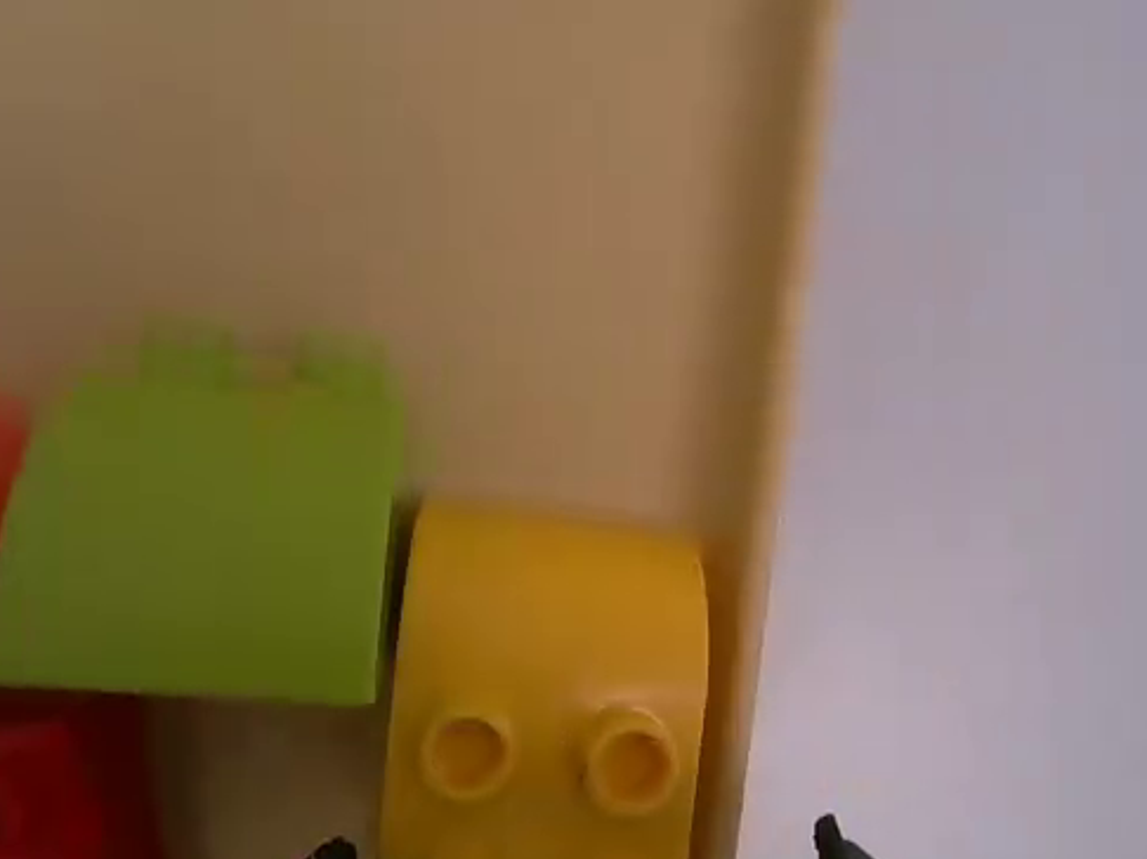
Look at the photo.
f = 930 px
Looking at the picture, what's the actual width of the green block seen at x=194, y=539?
1) 20 mm 2) 33 mm
2)
From the camera, how far is the yellow studded block seen at x=551, y=645?
1) 92 mm 2) 151 mm
1)
Can you measure the green block seen at x=194, y=539 to the yellow studded block seen at x=551, y=645?
1) 35 mm 2) 19 mm
1)
